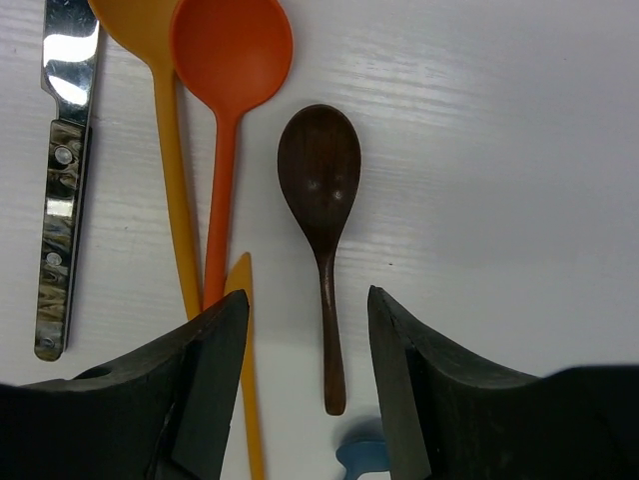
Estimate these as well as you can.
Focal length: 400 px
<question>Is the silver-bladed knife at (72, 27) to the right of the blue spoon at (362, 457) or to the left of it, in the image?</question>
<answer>left</answer>
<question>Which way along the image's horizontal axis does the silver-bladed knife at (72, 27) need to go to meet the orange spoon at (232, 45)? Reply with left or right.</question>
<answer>right</answer>
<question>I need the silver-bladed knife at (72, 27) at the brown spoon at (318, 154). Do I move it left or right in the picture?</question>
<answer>right</answer>
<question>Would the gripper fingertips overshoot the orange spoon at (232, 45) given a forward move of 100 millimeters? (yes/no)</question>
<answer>yes</answer>
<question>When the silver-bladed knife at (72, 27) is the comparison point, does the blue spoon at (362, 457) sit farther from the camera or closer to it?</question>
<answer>farther</answer>
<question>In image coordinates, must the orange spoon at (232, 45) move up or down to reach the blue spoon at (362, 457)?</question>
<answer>down</answer>
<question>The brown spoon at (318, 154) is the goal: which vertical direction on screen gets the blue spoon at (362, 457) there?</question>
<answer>up</answer>
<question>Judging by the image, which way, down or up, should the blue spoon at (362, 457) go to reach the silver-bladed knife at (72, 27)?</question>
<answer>up</answer>
